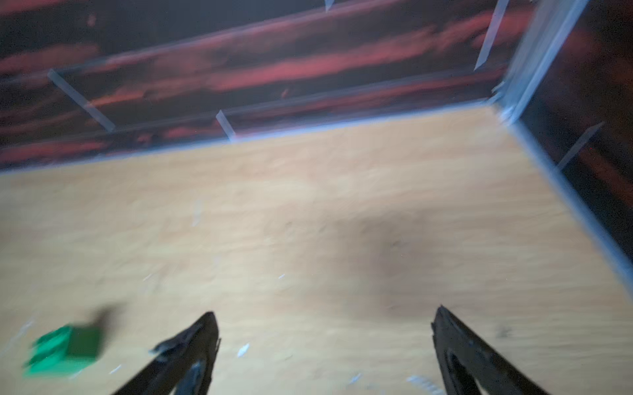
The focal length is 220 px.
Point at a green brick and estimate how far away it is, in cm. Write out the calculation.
Position in the image: (67, 349)
Edge pixels: (62, 327), (62, 375)
Span in pixels = 375 - 327 = 48 px
True span ≈ 5.0 cm
Distance = focal length × true span / span in pixels = 220 × 5.0 / 48 = 22.9 cm
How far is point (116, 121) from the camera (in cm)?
43.9
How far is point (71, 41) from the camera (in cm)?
32.9
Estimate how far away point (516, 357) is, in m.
0.18
